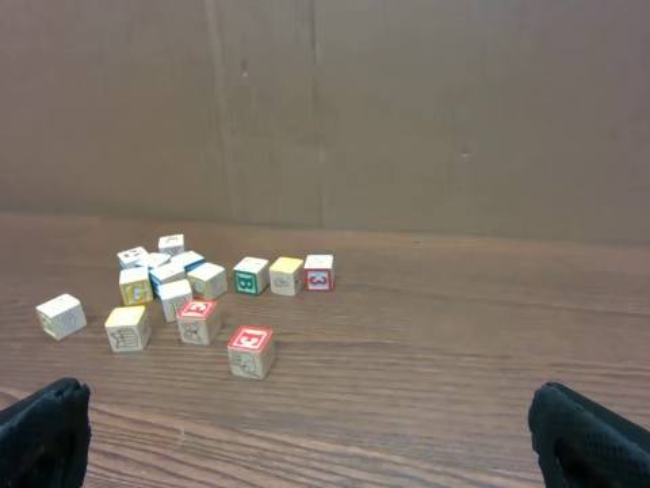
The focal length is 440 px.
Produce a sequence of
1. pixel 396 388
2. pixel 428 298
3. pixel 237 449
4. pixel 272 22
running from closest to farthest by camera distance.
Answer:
pixel 237 449 < pixel 396 388 < pixel 428 298 < pixel 272 22

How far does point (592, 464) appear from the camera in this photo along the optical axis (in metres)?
0.08

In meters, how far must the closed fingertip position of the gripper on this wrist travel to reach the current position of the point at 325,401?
0.27

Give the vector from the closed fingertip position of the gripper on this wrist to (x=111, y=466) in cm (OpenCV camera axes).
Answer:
(-14.6, 11.9, 20.4)

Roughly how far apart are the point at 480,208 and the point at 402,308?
21.5 cm

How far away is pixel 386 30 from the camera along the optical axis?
1.718 ft

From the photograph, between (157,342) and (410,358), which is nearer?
(410,358)

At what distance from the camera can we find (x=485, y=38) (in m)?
0.50

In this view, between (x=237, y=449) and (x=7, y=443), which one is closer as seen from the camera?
(x=7, y=443)

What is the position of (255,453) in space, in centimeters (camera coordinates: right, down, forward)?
(-4.9, 14.6, 30.6)

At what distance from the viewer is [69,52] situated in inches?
25.26

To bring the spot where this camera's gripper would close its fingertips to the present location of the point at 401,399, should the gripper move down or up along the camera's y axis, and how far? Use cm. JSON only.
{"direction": "down", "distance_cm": 8.7}

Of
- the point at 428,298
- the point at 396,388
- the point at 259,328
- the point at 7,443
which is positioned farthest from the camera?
the point at 428,298

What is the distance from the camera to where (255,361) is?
14.28 inches

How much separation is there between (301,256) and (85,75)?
1.416 feet

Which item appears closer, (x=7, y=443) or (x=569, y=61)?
(x=7, y=443)

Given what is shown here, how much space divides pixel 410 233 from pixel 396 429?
13.69 inches

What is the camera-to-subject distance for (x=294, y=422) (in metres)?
0.33

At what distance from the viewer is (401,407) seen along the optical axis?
0.34 metres

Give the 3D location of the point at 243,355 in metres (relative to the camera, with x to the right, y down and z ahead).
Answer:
(-0.068, 0.093, 0.365)

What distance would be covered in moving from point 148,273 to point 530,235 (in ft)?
1.58

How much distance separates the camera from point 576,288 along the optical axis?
18.75 inches

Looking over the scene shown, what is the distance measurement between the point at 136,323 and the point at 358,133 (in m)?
0.36

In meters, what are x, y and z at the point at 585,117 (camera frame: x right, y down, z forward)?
(0.305, -0.148, 0.512)

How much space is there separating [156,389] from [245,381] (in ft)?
0.24

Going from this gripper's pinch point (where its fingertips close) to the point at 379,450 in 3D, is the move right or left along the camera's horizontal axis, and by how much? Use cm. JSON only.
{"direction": "right", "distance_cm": 3.9}

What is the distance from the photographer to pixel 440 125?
0.56m
